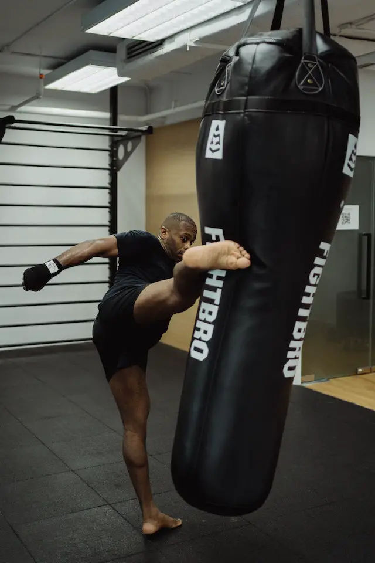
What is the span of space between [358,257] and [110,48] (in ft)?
9.58

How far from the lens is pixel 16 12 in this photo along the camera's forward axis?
15.1 feet

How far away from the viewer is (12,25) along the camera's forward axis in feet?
16.1

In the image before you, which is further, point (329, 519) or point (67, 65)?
point (67, 65)

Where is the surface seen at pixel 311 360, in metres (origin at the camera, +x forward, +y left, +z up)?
(5.41, -1.06, -0.68)

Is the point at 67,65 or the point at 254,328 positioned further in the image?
the point at 67,65

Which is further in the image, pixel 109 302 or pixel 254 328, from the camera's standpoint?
pixel 109 302

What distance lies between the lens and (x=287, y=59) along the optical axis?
5.16 feet

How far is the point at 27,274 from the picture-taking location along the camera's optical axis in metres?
2.49

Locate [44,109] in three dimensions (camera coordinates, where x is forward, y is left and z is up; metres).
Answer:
(6.38, 1.45, 1.73)

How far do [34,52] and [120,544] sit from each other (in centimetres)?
461

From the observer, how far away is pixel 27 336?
652 cm

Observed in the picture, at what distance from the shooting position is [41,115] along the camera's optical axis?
6590 millimetres

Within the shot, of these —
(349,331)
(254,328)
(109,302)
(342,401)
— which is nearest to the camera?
(254,328)

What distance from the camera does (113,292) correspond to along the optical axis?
2506 mm

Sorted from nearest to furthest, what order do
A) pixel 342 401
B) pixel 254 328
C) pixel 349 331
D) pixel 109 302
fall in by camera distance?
pixel 254 328 < pixel 109 302 < pixel 342 401 < pixel 349 331

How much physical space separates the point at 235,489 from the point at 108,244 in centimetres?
127

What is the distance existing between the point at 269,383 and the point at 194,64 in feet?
16.8

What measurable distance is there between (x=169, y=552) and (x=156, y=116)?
15.9 feet

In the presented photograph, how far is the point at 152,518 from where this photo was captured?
8.79 ft

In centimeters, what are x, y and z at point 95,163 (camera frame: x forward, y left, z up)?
(682, 99, 127)

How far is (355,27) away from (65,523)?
127 inches

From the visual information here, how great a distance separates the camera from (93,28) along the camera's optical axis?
13.6 ft
